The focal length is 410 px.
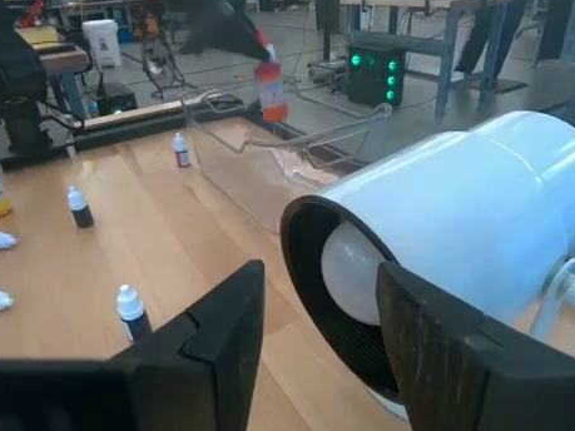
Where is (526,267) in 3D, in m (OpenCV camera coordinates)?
(0.102, 0.022, 0.173)

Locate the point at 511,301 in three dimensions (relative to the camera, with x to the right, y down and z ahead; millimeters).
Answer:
(95, 36, 171)

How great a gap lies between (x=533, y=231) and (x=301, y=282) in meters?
0.116

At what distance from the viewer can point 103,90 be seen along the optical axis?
2957 millimetres

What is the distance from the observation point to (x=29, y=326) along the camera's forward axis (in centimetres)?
32.3

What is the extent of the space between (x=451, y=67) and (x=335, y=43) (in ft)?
3.891

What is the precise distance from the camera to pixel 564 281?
180 millimetres

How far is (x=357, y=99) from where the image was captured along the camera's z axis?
3.509m

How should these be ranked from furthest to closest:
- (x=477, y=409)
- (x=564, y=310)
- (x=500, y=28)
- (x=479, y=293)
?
(x=500, y=28) → (x=564, y=310) → (x=479, y=293) → (x=477, y=409)

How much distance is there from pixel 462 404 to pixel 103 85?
341.2 centimetres

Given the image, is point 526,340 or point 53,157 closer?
point 526,340

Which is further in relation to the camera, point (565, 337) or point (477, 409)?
point (565, 337)

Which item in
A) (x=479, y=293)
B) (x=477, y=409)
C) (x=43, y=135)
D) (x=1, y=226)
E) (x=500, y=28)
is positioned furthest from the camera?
(x=500, y=28)

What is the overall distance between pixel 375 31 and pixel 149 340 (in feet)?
12.450

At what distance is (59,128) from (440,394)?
2.480 feet

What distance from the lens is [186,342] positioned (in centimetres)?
6.2

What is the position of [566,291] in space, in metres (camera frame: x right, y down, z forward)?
(0.123, 0.033, 0.179)

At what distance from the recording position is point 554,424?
48 mm

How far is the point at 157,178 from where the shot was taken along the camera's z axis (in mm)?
555

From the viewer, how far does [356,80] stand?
135.80 inches

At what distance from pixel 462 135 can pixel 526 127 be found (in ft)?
0.117

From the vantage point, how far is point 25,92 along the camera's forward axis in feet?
1.979

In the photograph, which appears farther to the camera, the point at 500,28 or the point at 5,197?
the point at 500,28
